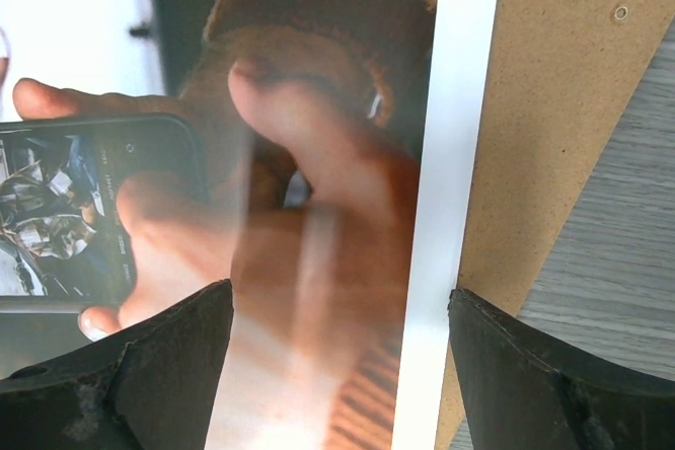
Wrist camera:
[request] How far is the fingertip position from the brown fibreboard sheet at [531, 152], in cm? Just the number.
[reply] 7.8
